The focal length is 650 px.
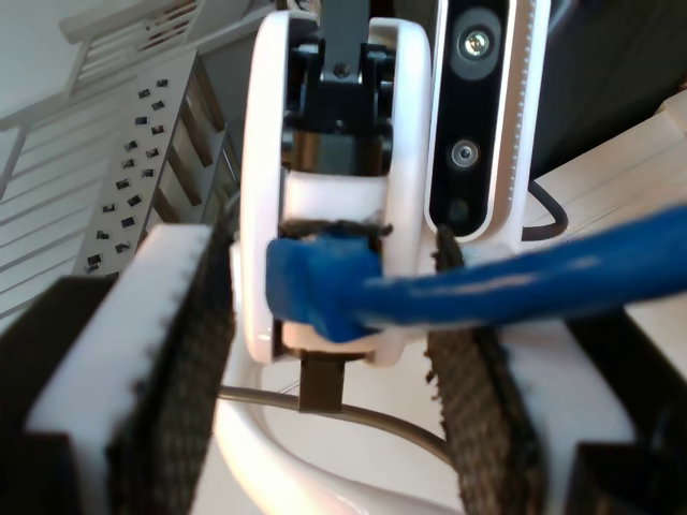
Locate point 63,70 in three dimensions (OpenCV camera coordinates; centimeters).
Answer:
(-137.4, -88.6, 315.2)

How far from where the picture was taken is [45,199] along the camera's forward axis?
118.16 inches

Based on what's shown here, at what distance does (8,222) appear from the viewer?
9.727ft

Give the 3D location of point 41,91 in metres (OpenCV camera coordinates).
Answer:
(-1.492, -0.789, 3.173)

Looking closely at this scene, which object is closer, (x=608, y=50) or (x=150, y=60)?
(x=608, y=50)

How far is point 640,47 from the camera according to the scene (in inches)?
52.21

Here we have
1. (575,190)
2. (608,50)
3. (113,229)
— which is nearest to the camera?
(608,50)

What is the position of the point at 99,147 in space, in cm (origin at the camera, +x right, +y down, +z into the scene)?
(-118.8, -50.9, 310.4)

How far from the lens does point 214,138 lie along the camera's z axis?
3.647 m

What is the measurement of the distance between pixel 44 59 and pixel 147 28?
49.6cm

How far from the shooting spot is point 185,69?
3.096 meters

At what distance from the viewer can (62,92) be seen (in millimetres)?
3143

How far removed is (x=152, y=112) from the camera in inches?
118.81

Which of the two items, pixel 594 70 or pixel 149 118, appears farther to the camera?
pixel 149 118

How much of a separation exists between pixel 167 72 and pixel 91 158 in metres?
0.538

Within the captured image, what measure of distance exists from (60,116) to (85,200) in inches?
18.42

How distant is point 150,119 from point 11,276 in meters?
0.920

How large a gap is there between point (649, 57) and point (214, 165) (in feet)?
8.745

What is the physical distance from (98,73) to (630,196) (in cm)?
250.4

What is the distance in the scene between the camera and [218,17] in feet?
9.966

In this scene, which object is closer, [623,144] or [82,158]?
[623,144]

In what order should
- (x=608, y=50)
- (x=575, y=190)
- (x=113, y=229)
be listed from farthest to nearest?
1. (x=113, y=229)
2. (x=575, y=190)
3. (x=608, y=50)

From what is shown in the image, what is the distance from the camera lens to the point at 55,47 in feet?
9.950
